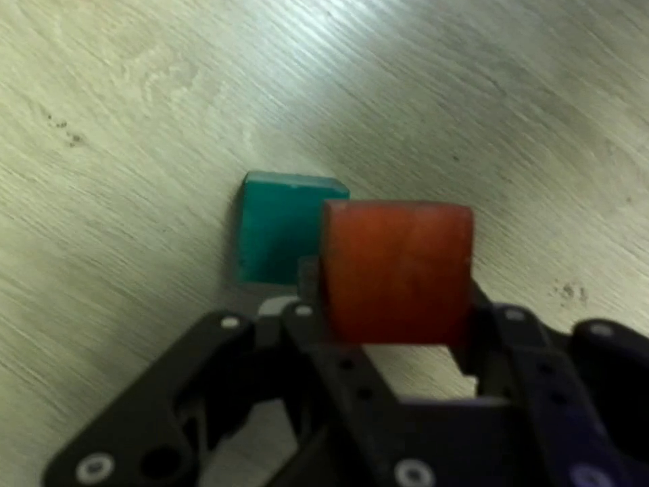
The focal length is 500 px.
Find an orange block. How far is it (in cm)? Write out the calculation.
Location: (397, 244)
Edge pixels: (322, 270), (470, 274)
Size in pixels = sqrt((470 - 322)^2 + (274 - 270)^2) = 148 px
True size: about 4.0 cm
Distance from the camera = focal length * true size / size in pixels = 500 * 4.0 / 148 = 13.5 cm
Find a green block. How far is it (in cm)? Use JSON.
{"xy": [282, 197], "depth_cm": 22.3}
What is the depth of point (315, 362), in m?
0.098
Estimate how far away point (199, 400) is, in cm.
9.8
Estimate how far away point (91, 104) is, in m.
0.271
